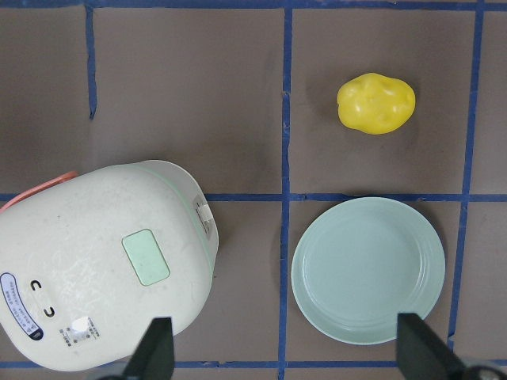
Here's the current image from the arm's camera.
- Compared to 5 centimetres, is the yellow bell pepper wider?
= Yes
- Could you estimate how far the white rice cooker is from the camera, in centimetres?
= 30.0
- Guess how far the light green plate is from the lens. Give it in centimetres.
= 49.7
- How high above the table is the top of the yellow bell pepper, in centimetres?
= 5.0
